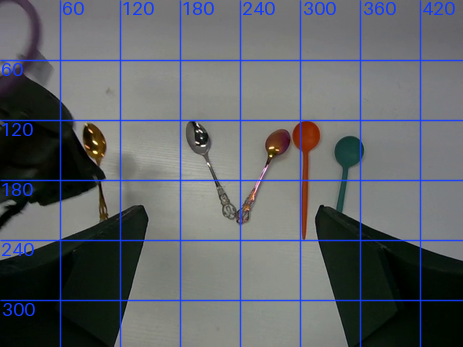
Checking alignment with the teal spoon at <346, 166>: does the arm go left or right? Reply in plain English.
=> Looks like right.
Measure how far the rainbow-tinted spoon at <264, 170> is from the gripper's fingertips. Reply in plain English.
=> I'd put it at 0.284 meters.
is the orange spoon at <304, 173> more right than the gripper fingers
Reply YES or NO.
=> YES
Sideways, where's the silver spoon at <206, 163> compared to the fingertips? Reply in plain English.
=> That's 0.036 meters left.
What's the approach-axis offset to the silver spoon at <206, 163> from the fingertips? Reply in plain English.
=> About 0.219 meters, forward only.
